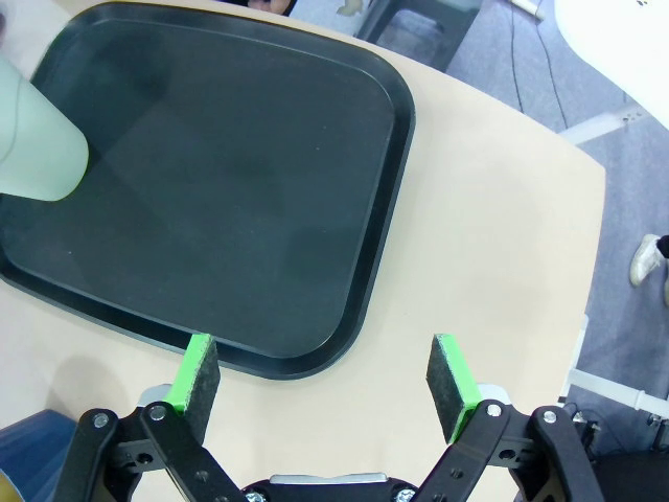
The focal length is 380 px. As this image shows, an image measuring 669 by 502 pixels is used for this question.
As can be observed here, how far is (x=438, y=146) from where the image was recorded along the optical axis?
0.987ft

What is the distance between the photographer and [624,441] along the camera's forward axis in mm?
1373

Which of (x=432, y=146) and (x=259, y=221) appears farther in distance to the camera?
(x=432, y=146)

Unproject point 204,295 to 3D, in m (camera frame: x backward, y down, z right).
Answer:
(-0.267, 0.026, -0.097)

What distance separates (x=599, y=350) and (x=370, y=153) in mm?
1590

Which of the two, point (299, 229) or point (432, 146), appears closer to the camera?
point (299, 229)

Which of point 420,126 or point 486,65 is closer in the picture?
point 420,126

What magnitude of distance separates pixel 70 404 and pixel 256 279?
20.3 cm

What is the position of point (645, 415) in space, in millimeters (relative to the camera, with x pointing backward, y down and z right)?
(-1398, 835, 1662)

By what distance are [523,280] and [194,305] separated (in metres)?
0.277

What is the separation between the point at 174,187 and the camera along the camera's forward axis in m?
0.265

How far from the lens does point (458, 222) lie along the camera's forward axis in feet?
0.991

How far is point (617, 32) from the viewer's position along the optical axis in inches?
13.63

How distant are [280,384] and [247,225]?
0.404ft

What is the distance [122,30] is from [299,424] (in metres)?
0.373

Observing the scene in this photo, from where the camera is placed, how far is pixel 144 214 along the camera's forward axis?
10.28 inches

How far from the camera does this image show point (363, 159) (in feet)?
0.938

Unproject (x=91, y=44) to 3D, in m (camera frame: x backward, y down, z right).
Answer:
(-0.251, -0.196, -0.222)

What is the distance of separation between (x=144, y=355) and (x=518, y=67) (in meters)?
1.628

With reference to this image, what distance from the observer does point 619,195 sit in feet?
4.441

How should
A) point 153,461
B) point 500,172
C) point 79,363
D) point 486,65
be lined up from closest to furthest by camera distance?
point 153,461
point 79,363
point 500,172
point 486,65

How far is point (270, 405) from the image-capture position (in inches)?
10.89

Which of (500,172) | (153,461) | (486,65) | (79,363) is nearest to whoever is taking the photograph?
(153,461)
